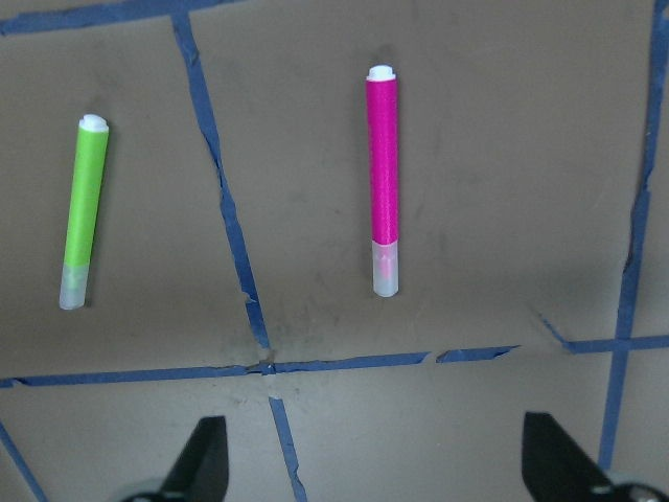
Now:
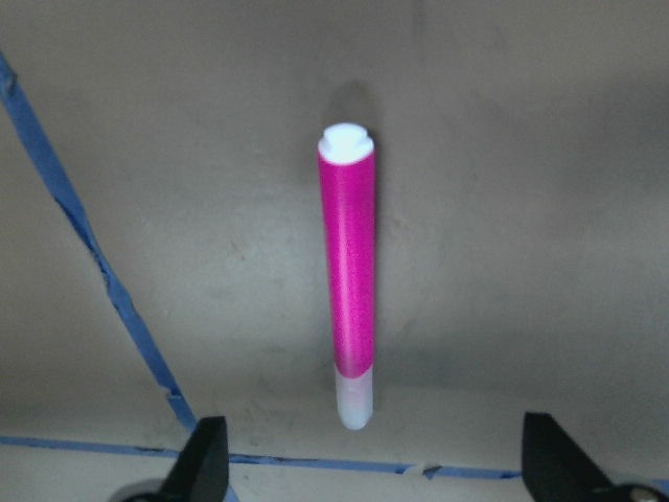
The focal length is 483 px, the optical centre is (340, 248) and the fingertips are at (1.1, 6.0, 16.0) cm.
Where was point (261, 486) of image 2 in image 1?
[309, 400]
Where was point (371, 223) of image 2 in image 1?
[395, 125]
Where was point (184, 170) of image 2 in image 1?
[284, 105]
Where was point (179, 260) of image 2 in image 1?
[273, 172]
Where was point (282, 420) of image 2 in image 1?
[331, 316]
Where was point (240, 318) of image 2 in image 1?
[308, 217]
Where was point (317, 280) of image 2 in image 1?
[360, 181]
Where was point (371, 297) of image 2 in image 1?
[396, 181]
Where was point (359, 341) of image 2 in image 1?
[389, 214]
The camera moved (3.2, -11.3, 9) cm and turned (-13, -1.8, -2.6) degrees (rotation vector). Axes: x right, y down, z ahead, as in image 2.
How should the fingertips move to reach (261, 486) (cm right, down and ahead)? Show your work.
In image 1: (309, 400)
Lens distortion: small
Without the rotation = (309, 400) rotated by (13, 1.8, 2.6) degrees = (321, 284)
Shift in y = 284 - 486 = -202 px
Pixels from centre = 284 - 248 = 36 px
Depth = (focal length * move down - pixels from centre * move ahead) / shift = (483 * (-11.3) - 36 * 9) / (-202) = (-5457.9 - 324) / (-202) = -5781.9 / (-202) = 28.6 cm
Right of the camera = (x - centre x) * depth / focal length = (261 - 340) * 28.6 / 483 = -4.7 cm
Down from the camera = (y - centre y) * depth / focal length = (486 - 248) * 28.6 / 483 = 14.1 cm
From the fingertips = (right, down, depth) - fingertips = (-4.7, 14.1, 28.6) - (1.1, 6.0, 16.0) = (-5.8, 8.1, 12.6) cm
Between the fingers? no
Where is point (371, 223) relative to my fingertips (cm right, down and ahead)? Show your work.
In image 1: (395, 125)
Lens distortion: small
Without the rotation = (395, 125) rotated by (13, 1.8, 2.6) degrees = (425, 1)
Shift in y = 1 - 223 = -222 px
Pixels from centre = 1 - 248 = -247 px
Depth = (focal length * move down - pixels from centre * move ahead) / shift = (483 * (-11.3) - (-247) * 9) / (-222) = (-5457.9 - (-2223)) / (-222) = -3234.9 / (-222) = 14.6 cm
Right of the camera = (x - centre x) * depth / focal length = (371 - 340) * 14.6 / 483 = 0.9 cm
Down from the camera = (y - centre y) * depth / focal length = (223 - 248) * 14.6 / 483 = -0.8 cm
From the fingertips = (right, down, depth) - fingertips = (0.9, -0.8, 14.6) - (1.1, 6.0, 16.0) = (-0.2, -6.8, -1.4) cm
Between the fingers? no
